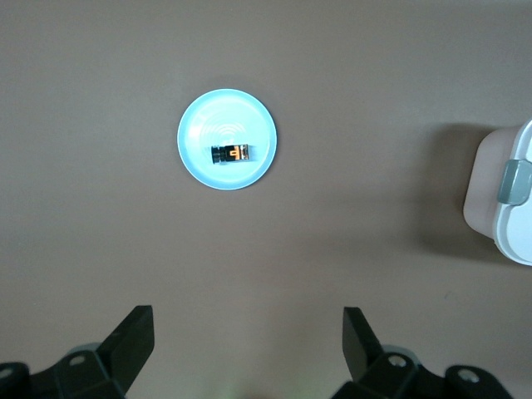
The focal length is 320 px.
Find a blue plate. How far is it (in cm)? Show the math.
Location: (224, 116)
Edges: (226, 89), (226, 189)
Apparent size = 189 - 89 = 100 px
Actual size ≈ 18.5 cm
Distance from the camera = focal length · actual size / apparent size = 320 · 18.5 / 100 = 59.2 cm
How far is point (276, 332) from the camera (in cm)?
67.3
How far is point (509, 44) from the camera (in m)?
0.575
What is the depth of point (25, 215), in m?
0.648
